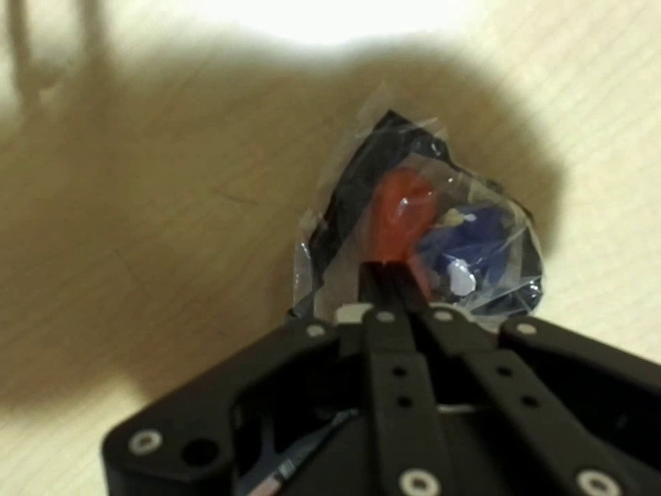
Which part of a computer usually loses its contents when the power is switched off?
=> The RAM
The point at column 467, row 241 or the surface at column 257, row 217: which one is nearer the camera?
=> point at column 467, row 241
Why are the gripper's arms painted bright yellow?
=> They aren't; they're black.
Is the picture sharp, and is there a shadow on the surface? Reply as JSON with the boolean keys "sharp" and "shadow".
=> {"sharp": false, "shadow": true}
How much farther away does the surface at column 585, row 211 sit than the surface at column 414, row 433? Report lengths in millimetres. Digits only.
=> 154
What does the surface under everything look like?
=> Pale, with a light wood grain
